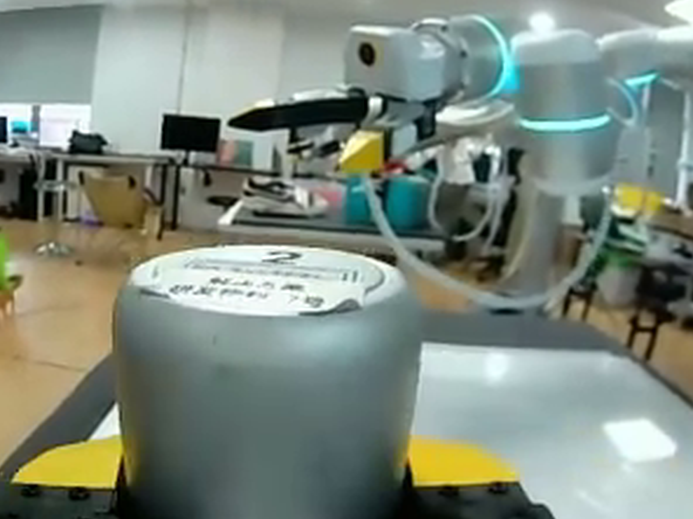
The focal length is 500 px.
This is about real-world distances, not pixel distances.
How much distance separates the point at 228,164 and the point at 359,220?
335.8 cm

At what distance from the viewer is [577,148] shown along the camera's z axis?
0.47 meters

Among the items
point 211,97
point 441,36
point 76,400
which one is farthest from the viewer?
point 211,97

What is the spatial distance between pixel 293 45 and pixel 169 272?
204.02 inches

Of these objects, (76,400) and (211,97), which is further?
(211,97)

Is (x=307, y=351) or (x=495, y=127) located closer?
(x=307, y=351)

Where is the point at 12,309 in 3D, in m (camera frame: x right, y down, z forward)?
(-1.820, 0.310, 2.282)

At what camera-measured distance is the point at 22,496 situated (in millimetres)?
65

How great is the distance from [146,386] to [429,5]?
4986 millimetres

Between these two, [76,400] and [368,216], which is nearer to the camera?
[76,400]

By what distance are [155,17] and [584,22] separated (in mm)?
4360

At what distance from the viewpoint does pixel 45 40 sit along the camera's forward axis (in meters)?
4.24

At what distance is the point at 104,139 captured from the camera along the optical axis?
4.60 metres

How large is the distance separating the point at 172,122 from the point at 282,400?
15.638ft

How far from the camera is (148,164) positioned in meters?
4.59

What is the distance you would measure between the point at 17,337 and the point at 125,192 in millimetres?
1483

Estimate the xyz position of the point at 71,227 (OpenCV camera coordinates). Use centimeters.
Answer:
(-259.6, -27.7, 418.7)

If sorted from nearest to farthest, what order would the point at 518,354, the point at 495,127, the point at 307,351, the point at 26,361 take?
the point at 307,351 < the point at 518,354 < the point at 495,127 < the point at 26,361

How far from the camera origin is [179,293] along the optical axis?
0.07 meters

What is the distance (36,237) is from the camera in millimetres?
3850

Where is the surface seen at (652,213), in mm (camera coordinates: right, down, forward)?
(2830, -362, 3925)

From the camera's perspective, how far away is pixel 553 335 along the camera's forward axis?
2.235ft

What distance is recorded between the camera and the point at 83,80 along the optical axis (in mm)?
4431
